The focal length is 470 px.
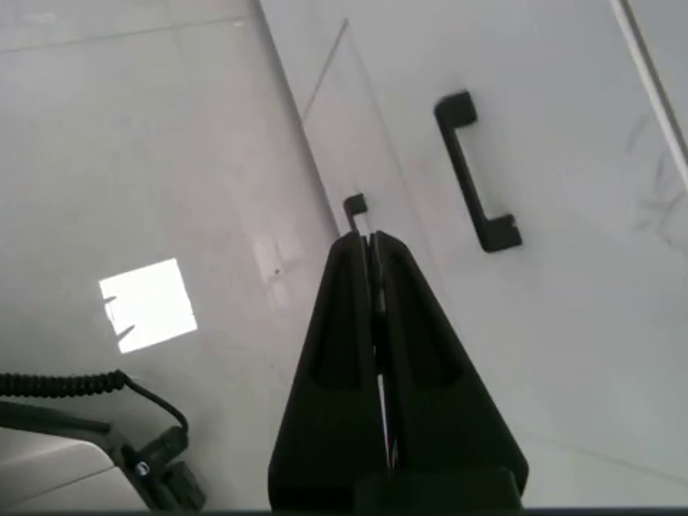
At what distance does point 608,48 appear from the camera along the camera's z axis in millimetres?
206

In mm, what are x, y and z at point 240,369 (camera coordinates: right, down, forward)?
(-141, 152, 633)

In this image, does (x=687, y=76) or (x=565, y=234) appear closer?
(x=687, y=76)

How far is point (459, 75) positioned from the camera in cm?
30.4

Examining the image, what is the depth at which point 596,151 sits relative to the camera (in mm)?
227

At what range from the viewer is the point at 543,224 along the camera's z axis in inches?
10.66

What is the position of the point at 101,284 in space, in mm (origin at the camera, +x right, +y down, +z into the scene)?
(-323, 36, 614)

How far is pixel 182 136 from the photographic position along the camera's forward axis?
0.613 metres

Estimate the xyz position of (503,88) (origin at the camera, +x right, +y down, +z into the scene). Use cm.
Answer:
(9.2, -9.8, 27.1)

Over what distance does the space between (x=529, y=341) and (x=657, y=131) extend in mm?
159

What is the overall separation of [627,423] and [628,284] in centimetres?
8.3

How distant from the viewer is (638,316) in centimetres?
23.1

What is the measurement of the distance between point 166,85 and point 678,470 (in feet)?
2.133

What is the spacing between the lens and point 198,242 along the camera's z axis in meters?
0.607

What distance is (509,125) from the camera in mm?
275

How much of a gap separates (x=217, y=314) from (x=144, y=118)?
282 mm

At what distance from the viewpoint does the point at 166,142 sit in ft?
2.022

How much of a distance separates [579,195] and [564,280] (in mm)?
52

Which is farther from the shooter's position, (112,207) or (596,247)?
(112,207)

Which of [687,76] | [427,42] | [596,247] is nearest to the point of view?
[687,76]

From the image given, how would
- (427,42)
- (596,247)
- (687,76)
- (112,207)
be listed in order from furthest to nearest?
(112,207), (427,42), (596,247), (687,76)

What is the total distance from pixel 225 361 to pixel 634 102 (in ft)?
1.809

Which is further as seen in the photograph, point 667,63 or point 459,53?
point 459,53
